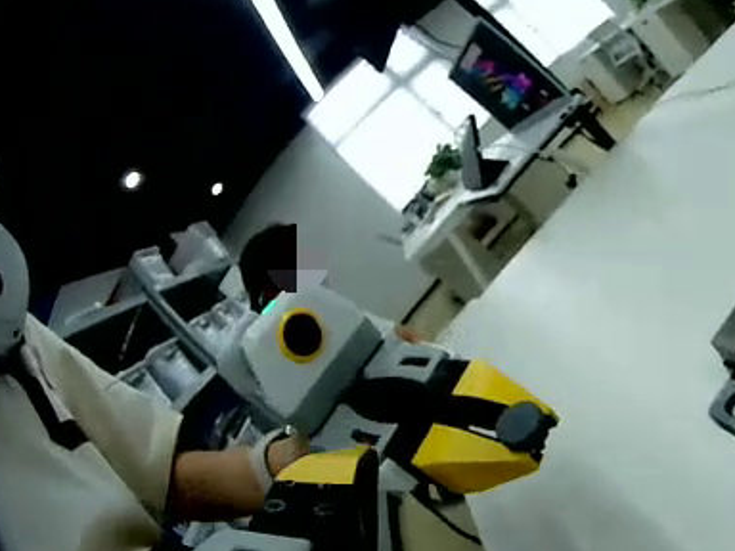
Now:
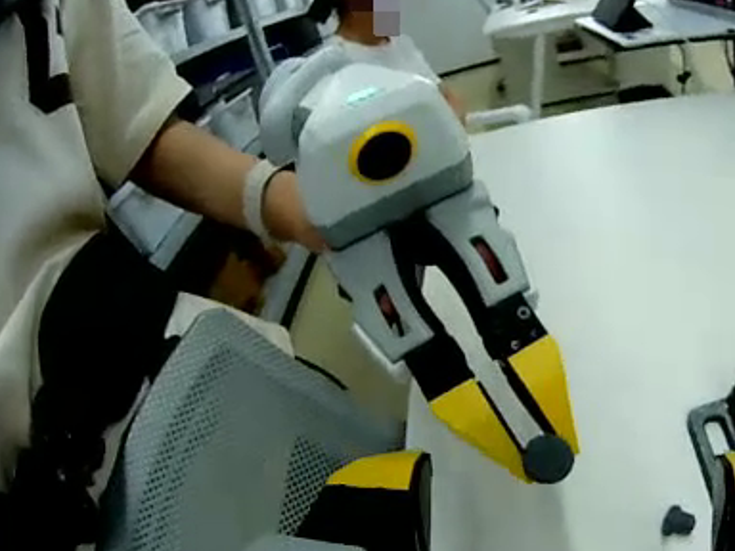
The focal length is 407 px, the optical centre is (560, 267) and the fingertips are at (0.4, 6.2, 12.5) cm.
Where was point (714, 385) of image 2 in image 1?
[718, 374]
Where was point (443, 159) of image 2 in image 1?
[348, 323]
